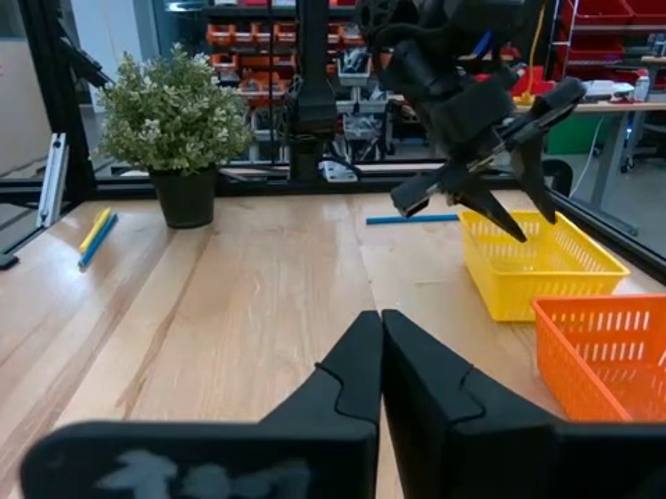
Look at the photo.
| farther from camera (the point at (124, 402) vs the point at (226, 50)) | The point at (226, 50) |
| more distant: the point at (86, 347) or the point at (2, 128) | The point at (2, 128) |
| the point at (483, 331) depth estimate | 388 mm |
